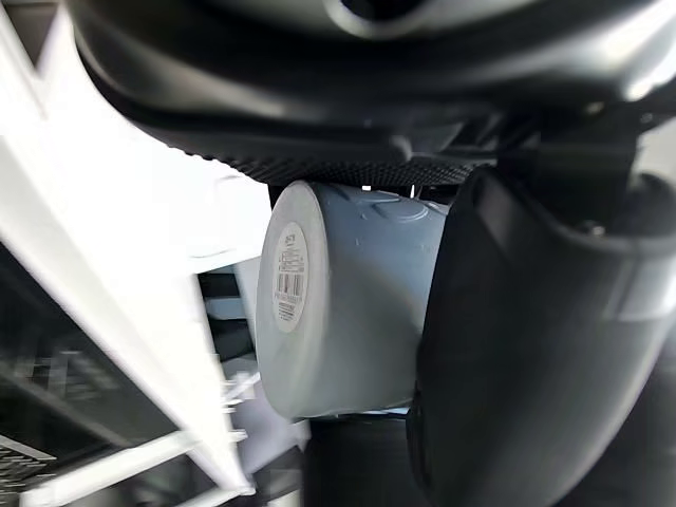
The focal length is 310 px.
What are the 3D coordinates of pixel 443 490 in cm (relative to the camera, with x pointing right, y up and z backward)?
(1.9, -4.7, -6.7)

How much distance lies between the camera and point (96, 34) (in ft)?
0.141

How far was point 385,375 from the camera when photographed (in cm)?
7.7

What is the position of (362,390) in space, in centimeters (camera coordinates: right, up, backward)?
(0.3, -2.9, -7.6)

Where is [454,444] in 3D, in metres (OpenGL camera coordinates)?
(0.021, -0.035, -0.063)

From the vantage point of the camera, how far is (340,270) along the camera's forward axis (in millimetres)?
73

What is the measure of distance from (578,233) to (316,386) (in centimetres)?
6.1

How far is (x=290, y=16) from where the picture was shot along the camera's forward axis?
0.141 feet

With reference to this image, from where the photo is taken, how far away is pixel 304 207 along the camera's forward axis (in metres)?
0.083

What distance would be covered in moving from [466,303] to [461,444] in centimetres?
2.8

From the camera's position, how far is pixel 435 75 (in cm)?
4.4

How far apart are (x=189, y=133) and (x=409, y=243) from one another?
0.053m

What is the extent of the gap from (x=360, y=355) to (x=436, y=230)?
38 millimetres

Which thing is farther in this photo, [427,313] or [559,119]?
[427,313]

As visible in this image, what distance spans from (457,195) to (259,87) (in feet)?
0.129

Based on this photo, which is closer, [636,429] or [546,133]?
[546,133]

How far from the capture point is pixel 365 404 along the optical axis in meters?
0.078

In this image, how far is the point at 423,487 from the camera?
7.3 cm

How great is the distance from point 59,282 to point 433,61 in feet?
1.125

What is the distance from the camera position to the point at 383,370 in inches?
3.00

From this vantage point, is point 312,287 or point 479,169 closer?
point 479,169
